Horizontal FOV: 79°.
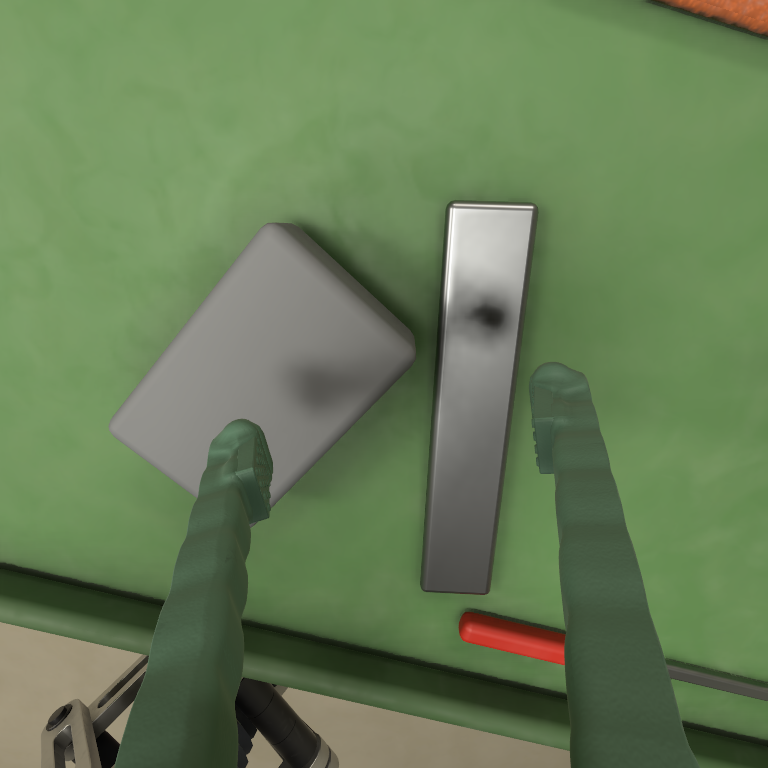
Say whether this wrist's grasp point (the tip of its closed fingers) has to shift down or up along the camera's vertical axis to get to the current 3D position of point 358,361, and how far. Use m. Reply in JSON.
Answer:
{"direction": "up", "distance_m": 0.025}

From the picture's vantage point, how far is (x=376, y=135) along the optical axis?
245 millimetres

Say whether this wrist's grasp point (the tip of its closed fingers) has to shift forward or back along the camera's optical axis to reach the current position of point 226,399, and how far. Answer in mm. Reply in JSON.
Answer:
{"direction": "forward", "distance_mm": 68}

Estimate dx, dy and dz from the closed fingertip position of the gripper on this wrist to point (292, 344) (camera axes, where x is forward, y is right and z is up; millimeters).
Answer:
(58, -50, 33)

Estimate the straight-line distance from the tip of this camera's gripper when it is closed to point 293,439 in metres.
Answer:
0.093

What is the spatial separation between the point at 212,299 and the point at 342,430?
9.3cm

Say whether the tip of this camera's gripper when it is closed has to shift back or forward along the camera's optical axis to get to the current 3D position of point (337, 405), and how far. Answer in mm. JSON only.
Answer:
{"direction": "forward", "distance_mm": 67}

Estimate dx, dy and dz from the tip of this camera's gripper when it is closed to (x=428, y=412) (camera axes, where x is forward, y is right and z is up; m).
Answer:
(0.121, 0.024, -0.004)

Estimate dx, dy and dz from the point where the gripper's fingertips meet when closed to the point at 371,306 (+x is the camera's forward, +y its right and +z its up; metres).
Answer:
(0.060, -0.011, 0.053)

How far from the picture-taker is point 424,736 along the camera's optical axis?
1594mm

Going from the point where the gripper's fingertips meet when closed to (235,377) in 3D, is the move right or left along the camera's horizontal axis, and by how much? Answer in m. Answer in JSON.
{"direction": "left", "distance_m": 0.081}

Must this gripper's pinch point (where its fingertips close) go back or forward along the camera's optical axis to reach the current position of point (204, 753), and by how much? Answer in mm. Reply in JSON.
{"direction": "back", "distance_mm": 111}

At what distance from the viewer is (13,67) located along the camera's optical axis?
0.241 metres

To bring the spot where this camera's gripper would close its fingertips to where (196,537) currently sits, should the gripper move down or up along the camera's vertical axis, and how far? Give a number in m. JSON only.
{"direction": "down", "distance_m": 0.023}

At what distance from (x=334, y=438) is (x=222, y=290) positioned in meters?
0.094

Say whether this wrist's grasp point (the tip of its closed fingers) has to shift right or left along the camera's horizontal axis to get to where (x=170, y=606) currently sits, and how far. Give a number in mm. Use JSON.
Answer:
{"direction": "left", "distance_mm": 45}

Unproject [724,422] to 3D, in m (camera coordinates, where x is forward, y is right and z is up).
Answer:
(0.289, 0.212, -0.024)

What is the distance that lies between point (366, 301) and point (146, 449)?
14.4 cm

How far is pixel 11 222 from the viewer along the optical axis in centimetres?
26.5

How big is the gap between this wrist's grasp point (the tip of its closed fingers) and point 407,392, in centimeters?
11.7
